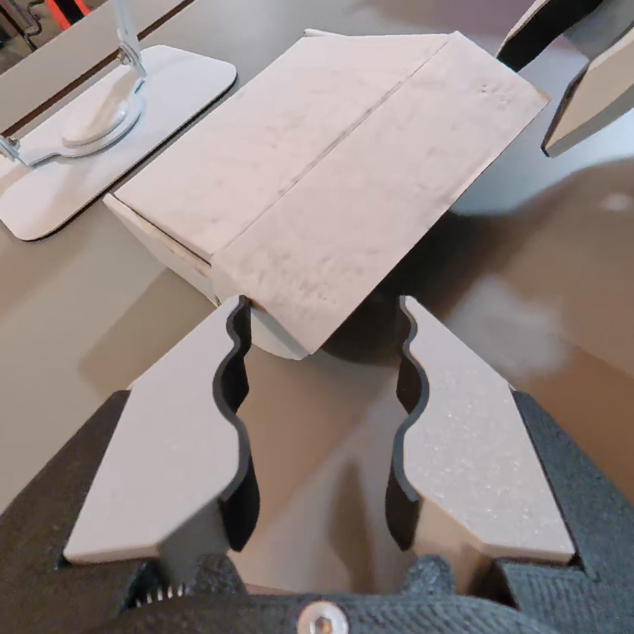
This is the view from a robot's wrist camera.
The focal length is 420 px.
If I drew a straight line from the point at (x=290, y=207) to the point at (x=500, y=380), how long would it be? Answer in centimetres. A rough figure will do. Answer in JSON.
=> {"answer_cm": 10}
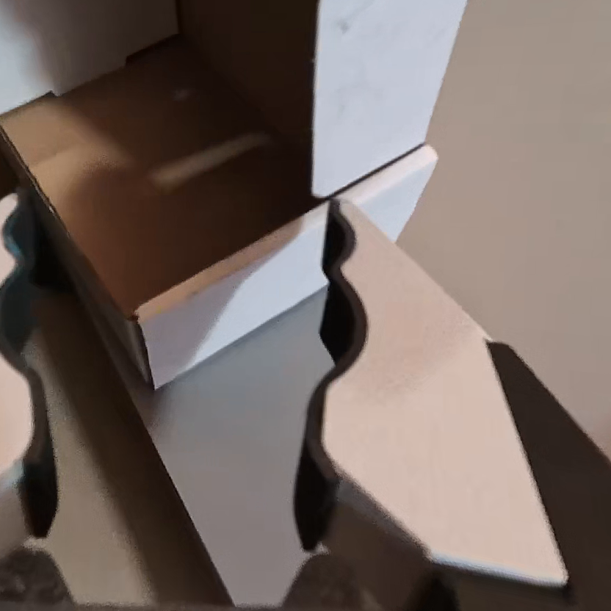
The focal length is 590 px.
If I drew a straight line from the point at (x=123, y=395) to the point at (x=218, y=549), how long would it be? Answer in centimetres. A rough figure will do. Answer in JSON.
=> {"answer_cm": 7}
